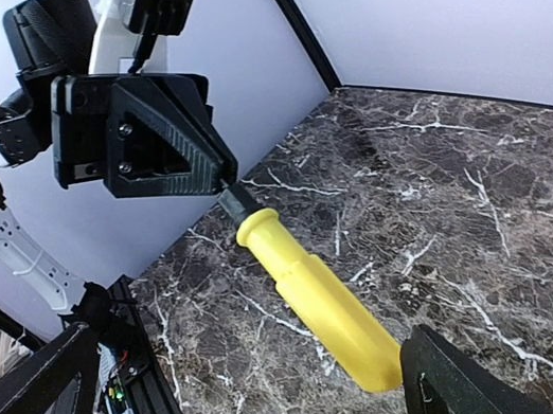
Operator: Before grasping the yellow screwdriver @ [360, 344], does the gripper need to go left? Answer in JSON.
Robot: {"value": false}
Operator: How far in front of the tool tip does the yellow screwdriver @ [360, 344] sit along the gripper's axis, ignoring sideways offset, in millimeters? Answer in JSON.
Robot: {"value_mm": 7}
